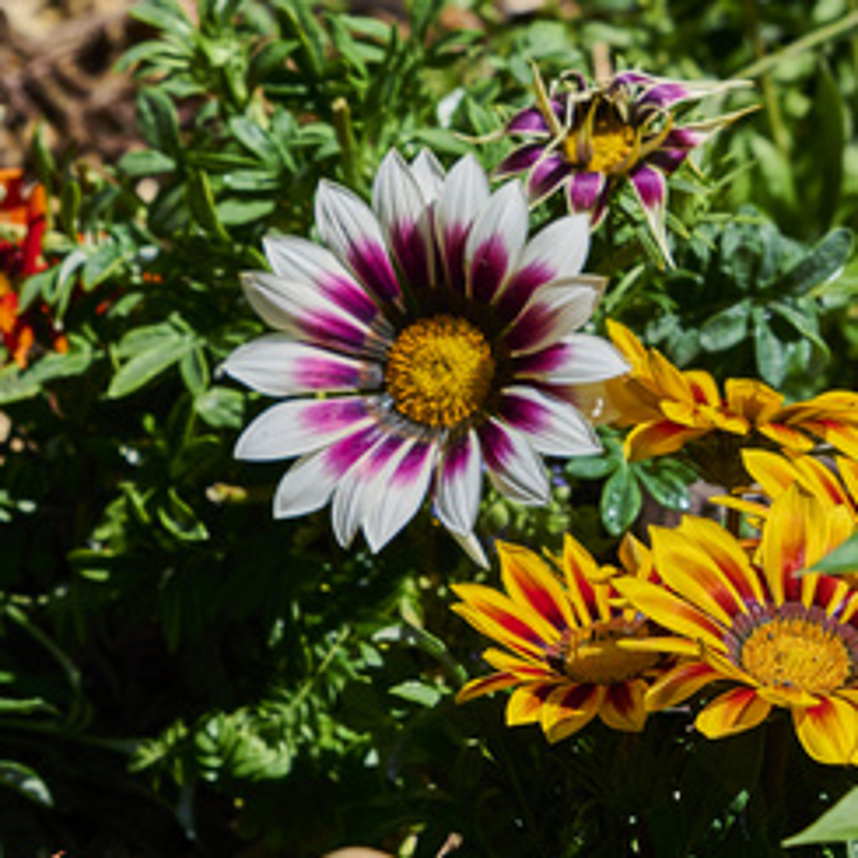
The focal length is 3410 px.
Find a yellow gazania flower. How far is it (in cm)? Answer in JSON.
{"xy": [796, 632], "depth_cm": 66.2}
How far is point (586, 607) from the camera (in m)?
0.696
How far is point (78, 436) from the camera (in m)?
0.878
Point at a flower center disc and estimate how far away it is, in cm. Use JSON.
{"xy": [800, 649], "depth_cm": 65.7}
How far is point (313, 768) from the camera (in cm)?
83.1
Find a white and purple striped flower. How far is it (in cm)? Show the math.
Position in the image: (421, 351)
Edges: (288, 516), (527, 197)
Apparent size = √((527 − 288)² + (516 − 197)²) = 399 px
Physical size ≈ 8.5 cm
Distance = focal length × physical size ÷ apparent size = 3410 × 8.5 ÷ 399 = 72.6 cm
